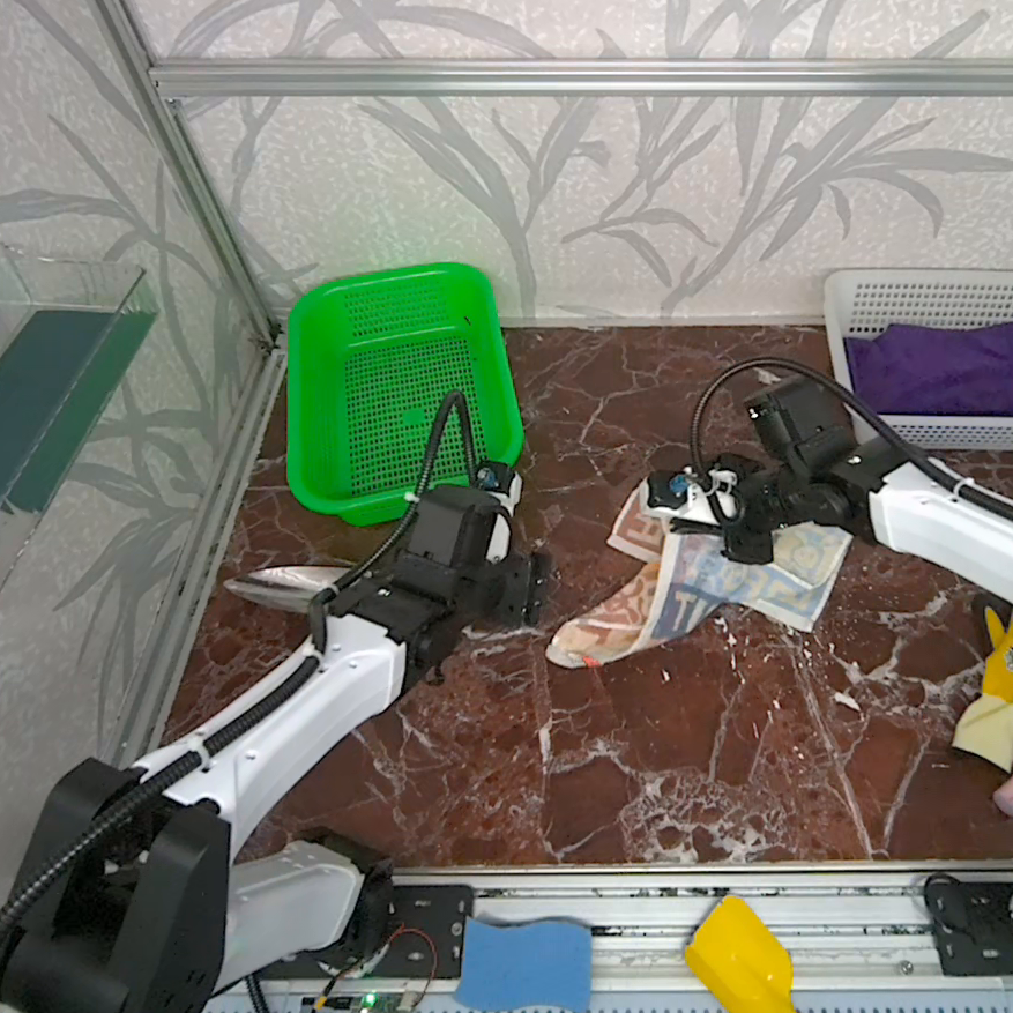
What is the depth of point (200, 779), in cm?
45.0
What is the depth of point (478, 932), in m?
0.722
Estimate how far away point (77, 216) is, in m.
0.881
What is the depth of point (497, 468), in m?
0.791
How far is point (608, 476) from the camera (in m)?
1.076
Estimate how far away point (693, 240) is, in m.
1.186
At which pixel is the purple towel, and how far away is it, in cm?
(997, 365), 115.2 cm
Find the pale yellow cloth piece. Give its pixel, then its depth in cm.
(991, 728), 84.6 cm
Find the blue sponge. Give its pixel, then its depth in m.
(507, 959), 0.713 m
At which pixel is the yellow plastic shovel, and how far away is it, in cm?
(738, 958), 72.9 cm
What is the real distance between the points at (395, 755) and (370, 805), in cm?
4.9
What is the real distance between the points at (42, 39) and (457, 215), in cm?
47.6
